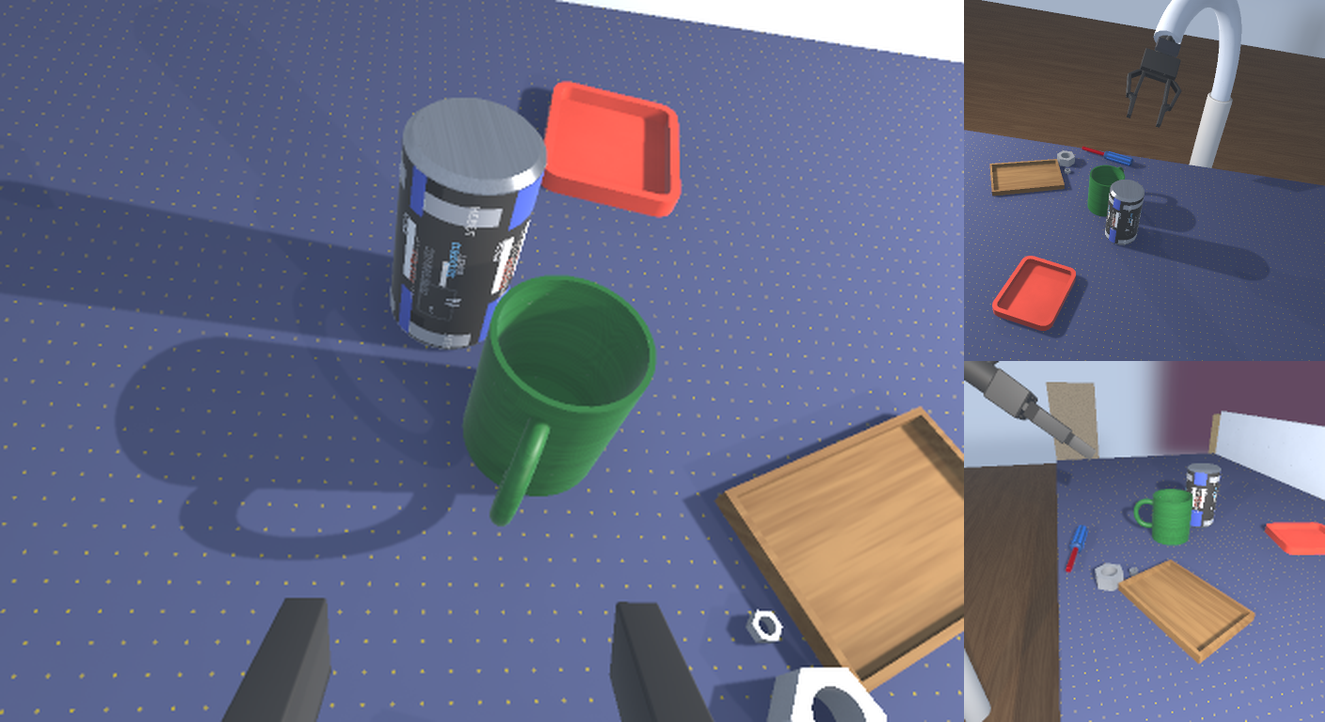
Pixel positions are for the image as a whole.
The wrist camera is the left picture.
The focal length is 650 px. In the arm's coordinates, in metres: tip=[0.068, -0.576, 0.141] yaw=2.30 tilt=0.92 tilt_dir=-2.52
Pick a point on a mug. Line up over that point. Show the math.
Mug: at (563, 363)
Where the gripper would land, going straight down: (415, 721)
Offset right in the image ≈ 0.066 m
Offset up in the image ≈ 0.170 m
Image right, in the arm's axes = (cos(yaw), sin(yaw)) = (cos(2.30), sin(2.30)) = (-0.666, 0.746)
Image up, in the arm's axes = (-sin(yaw), cos(yaw)) = (-0.746, -0.666)
Move = offset right · image right + offset up · image up = 0.066 · (-0.666, 0.746) + 0.170 · (-0.746, -0.666) = (-0.171, -0.064) m
Goal = tip + move = (0.068, -0.576) + (-0.171, -0.064) = (-0.103, -0.640) m
Distance to move = √((-0.171)² + (-0.064)²) = 0.183 m
Lined up before moving (within 0.02 m)? 0.183 ≥ 0.02, so no
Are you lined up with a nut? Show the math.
Nut: at (759, 632)
Where the gripper would land, going straight down: (415, 721)
Offset right in the image ≈ 0.156 m
Offset up in the image ≈ 0.041 m
Image right, in the arm's axes = (cos(yaw), sin(yaw)) = (cos(2.30), sin(2.30)) = (-0.666, 0.746)
Image up, in the arm's axes = (-sin(yaw), cos(yaw)) = (-0.746, -0.666)
Move = offset right · image right + offset up · image up = 0.156 · (-0.666, 0.746) + 0.041 · (-0.746, -0.666) = (-0.134, 0.089) m
Goal = tip + move = (0.068, -0.576) + (-0.134, 0.089) = (-0.066, -0.487) m
Distance to move = √((-0.134)² + 0.089²) = 0.161 m
Lined up (within 0.02 m)? 0.161 ≥ 0.02, so no
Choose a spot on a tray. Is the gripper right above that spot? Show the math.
Tray: at (864, 544)
Where the gripper would land, going straight down: (415, 721)
Offset right in the image ≈ 0.228 m
Offset up in the image ≈ 0.089 m
Image right, in the arm's axes = (cos(yaw), sin(yaw)) = (cos(2.30), sin(2.30)) = (-0.666, 0.746)
Image up, in the arm's axes = (-sin(yaw), cos(yaw)) = (-0.746, -0.666)
Move = offset right · image right + offset up · image up = 0.228 · (-0.666, 0.746) + 0.089 · (-0.746, -0.666) = (-0.218, 0.111) m
Goal = tip + move = (0.068, -0.576) + (-0.218, 0.111) = (-0.150, -0.465) m
Distance to move = √((-0.218)² + 0.111²) = 0.245 m
Lined up (within 0.02 m)? 0.245 ≥ 0.02, so no
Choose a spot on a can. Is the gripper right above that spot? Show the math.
Can: at (462, 217)
Where the gripper would land, going straight down: (415, 721)
Offset right in the image ≈ -0.001 m
Offset up in the image ≈ 0.185 m
Image right, in the arm's axes = (cos(yaw), sin(yaw)) = (cos(2.30), sin(2.30)) = (-0.666, 0.746)
Image up, in the arm's axes = (-sin(yaw), cos(yaw)) = (-0.746, -0.666)
Move = offset right · image right + offset up · image up = -0.001 · (-0.666, 0.746) + 0.185 · (-0.746, -0.666) = (-0.137, -0.124) m
Goal = tip + move = (0.068, -0.576) + (-0.137, -0.124) = (-0.069, -0.700) m
Distance to move = √((-0.137)² + (-0.124)²) = 0.185 m
Lined up (within 0.02 m)? 0.185 ≥ 0.02, so no
